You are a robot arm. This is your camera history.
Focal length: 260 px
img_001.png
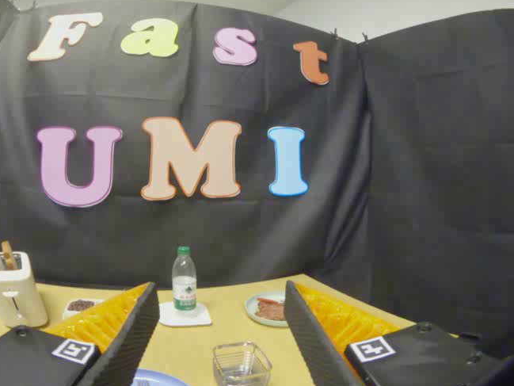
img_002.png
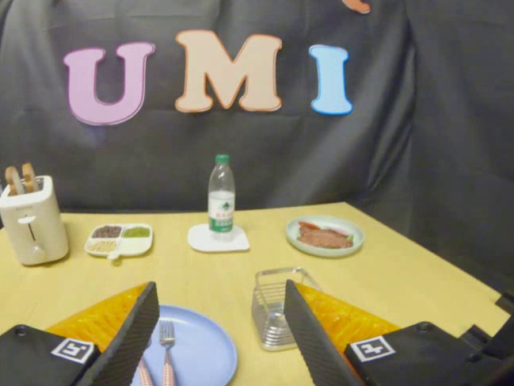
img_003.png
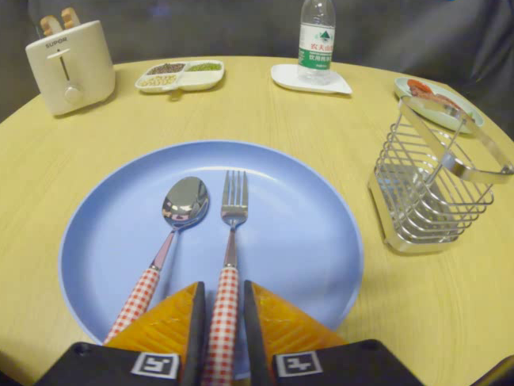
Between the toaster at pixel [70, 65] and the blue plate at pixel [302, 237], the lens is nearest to the blue plate.
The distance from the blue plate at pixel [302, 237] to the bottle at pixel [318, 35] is 37.8 cm.
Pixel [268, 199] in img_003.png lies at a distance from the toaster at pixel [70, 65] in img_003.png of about 37.6 cm.
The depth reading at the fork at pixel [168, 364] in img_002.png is 24.3 cm.
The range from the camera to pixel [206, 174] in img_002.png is 82.1 cm.
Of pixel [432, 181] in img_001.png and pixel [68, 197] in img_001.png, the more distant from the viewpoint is pixel [432, 181] in img_001.png.
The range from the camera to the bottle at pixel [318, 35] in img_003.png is 34.9 cm.
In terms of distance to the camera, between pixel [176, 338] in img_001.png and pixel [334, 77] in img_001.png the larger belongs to pixel [334, 77] in img_001.png.
